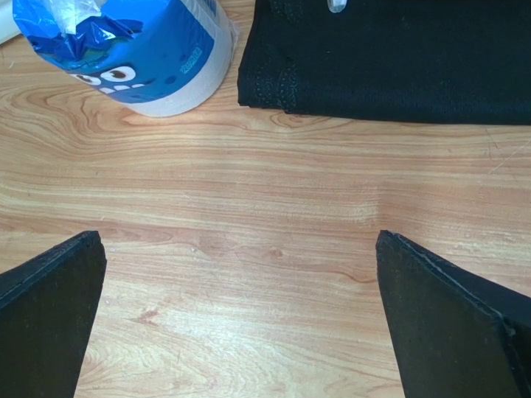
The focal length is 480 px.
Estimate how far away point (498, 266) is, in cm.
28.9
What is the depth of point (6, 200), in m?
0.417
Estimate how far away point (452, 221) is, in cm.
30.1
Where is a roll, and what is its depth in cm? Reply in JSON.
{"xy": [119, 15], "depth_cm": 26.2}
